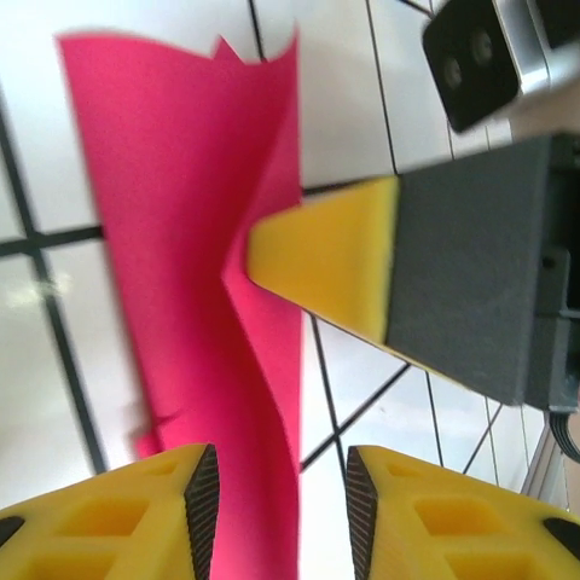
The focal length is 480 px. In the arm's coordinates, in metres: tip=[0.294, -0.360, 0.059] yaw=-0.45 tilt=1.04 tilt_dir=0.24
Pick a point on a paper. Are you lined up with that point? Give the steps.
Paper: at (190, 135)
Going straight down, the gripper lands at: (130, 438)
Error right in the picture ~ 0.013 m
Error up in the picture ~ 0.085 m
Picture right, in the arm's axes = (cos(yaw), sin(yaw)) = (cos(-0.45), sin(-0.45)) = (0.900, -0.435)
Picture up, in the arm's axes = (-sin(yaw), cos(yaw)) = (0.435, 0.900)
Move = error right * picture right + error up * picture up = 0.013 * (0.900, -0.435) + 0.085 * (0.435, 0.900) = (0.049, 0.071) m
Goal = tip + move = (0.294, -0.360) + (0.049, 0.071) = (0.343, -0.289) m
Distance to move = sqrt(0.049**2 + 0.071**2) = 0.086 m
Lined up (within 0.02 m)? 0.086 >= 0.02, so no
